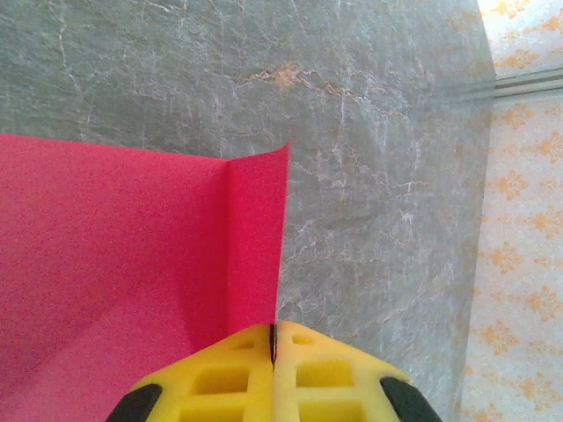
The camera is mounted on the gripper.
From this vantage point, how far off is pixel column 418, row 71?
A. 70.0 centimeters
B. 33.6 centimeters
B.
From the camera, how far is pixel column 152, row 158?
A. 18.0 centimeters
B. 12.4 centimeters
B.
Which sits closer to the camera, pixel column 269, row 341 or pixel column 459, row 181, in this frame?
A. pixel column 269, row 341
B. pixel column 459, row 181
A.
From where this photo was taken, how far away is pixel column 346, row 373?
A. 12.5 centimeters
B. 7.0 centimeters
B.
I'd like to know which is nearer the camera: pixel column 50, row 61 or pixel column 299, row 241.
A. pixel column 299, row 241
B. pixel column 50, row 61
B.
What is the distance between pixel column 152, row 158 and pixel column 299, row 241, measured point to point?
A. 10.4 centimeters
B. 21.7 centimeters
A.
